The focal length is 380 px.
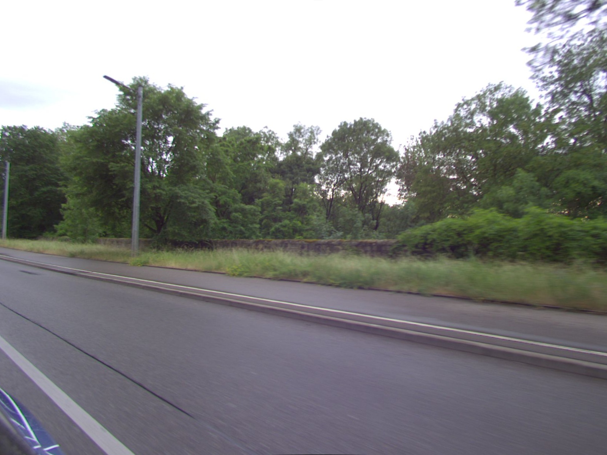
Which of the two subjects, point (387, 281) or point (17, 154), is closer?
point (387, 281)

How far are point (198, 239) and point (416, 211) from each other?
1546 centimetres

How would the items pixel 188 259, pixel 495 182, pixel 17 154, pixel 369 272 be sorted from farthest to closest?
pixel 17 154 → pixel 495 182 → pixel 188 259 → pixel 369 272

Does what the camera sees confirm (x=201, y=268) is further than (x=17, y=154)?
No

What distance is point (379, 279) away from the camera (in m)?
8.98

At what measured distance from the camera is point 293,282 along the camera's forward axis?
10303 mm

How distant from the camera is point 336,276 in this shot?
32.0ft

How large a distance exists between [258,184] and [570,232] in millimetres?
29767

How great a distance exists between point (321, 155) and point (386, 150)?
9.78 meters

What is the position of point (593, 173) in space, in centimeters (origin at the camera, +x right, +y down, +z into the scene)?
(1541, -281, 1938)

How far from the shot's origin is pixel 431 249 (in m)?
13.1

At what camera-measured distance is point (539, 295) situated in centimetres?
672

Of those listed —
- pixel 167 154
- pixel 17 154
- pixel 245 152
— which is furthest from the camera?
pixel 17 154

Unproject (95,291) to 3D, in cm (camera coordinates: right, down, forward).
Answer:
(-555, 166, 1042)

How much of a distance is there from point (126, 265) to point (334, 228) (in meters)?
9.59

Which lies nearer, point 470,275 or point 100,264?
point 470,275

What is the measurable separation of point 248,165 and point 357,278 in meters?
27.5

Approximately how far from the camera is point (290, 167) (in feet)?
138

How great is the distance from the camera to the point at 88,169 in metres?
22.5

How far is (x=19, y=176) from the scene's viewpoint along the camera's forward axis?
47.1m

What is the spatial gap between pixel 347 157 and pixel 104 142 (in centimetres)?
2810

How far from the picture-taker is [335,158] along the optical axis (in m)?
42.6

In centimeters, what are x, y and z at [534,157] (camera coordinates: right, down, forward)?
(1246, -363, 1979)
